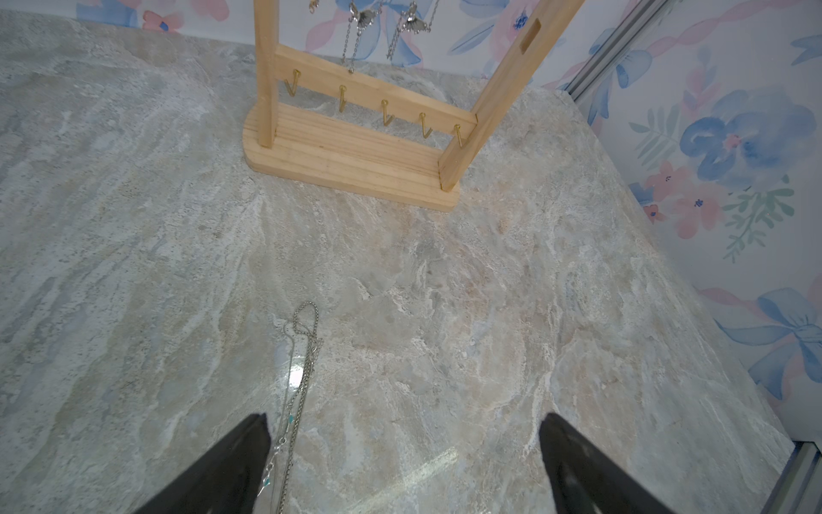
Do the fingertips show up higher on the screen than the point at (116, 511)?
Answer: Yes
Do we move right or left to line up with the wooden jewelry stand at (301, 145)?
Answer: Left
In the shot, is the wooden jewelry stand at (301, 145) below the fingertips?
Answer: No
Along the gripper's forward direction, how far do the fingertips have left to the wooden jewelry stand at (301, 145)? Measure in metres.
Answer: 0.270 metres
